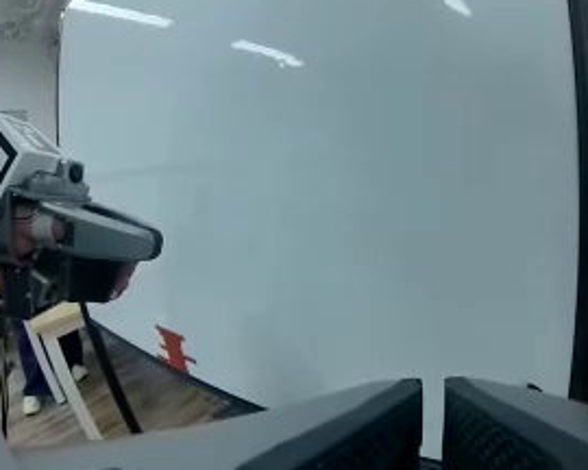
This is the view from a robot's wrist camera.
In this image, the depth of the point at <458, 68> is roughly 22.1 cm.
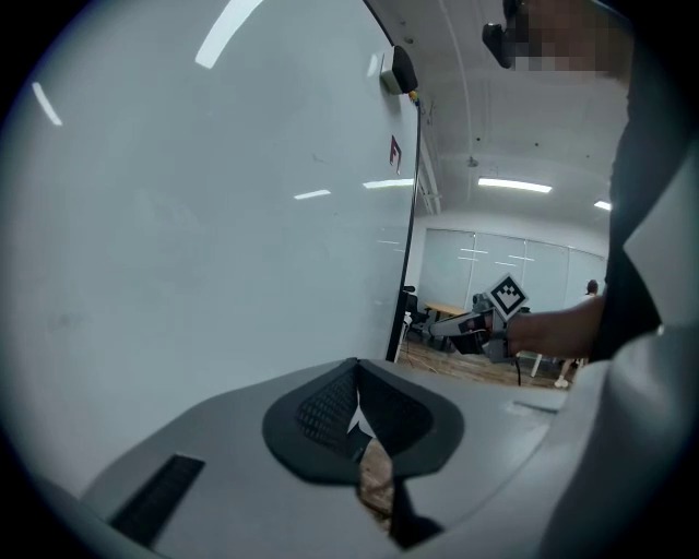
In this image, the depth of the point at <404, 247> is roughly 35.3 cm.
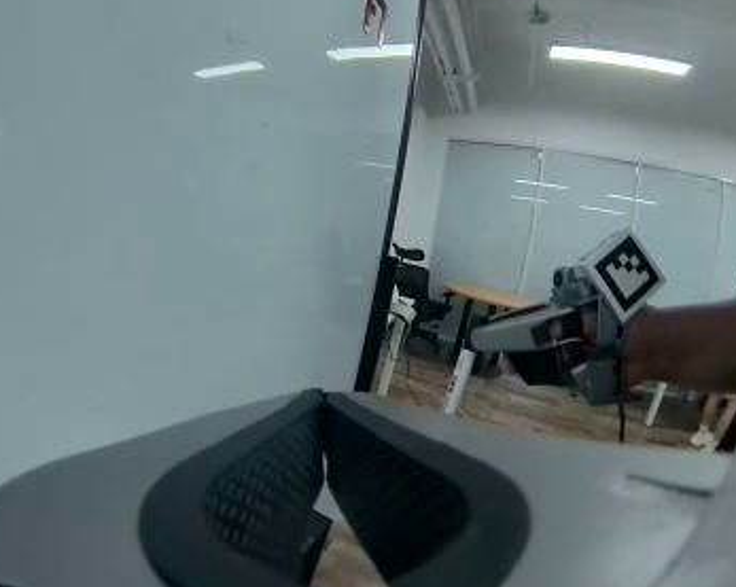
In this image, the depth of the point at <580, 183> is roughly 312.1 cm.
